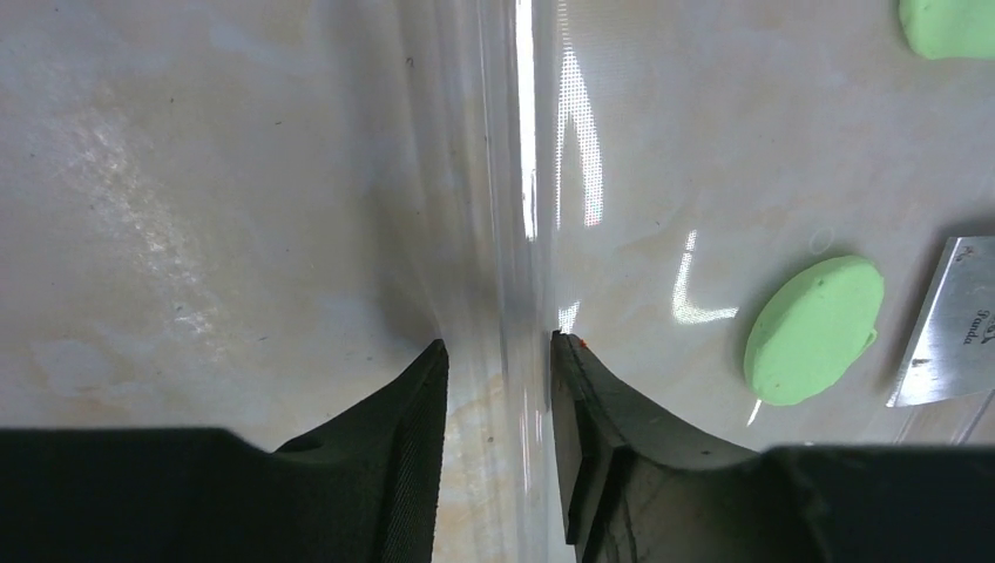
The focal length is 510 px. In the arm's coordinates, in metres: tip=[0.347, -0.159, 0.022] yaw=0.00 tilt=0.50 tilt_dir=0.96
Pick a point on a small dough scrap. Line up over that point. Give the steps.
Small dough scrap: at (813, 333)
Where the gripper would land: (498, 334)
Offset right in the picture ≈ 0.121 m
Offset up in the picture ≈ -0.017 m
Picture right, in the arm's axes = (cos(yaw), sin(yaw)) = (cos(0.00), sin(0.00)) = (1.000, 0.000)
Picture up, in the arm's axes = (-sin(yaw), cos(yaw)) = (0.000, 1.000)
Move = offset right × picture right + offset up × picture up = 0.121 × (1.000, 0.000) + (-0.017) × (0.000, 1.000) = (0.121, -0.017) m
New position = tip + move = (0.347, -0.159) + (0.121, -0.017) = (0.468, -0.176) m
Length of the move = √(0.121² + (-0.017)²) = 0.122 m
Lined up already (within 0.02 m)? 0.122 ≥ 0.02, so no
